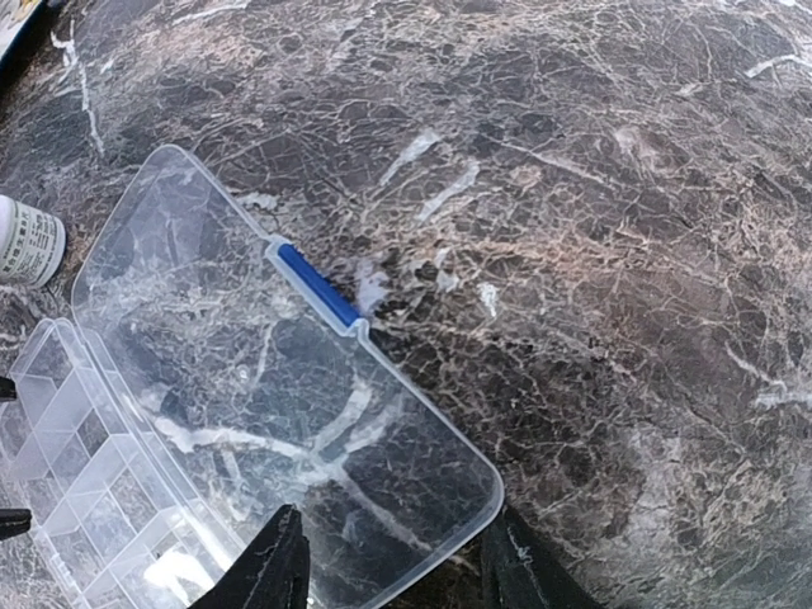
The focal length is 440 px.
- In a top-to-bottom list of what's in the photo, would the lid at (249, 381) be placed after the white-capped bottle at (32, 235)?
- Yes
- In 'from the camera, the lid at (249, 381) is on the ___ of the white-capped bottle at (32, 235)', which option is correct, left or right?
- Right
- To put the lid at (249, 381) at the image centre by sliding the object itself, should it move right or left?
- Right
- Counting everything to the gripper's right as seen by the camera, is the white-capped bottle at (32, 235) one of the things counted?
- No
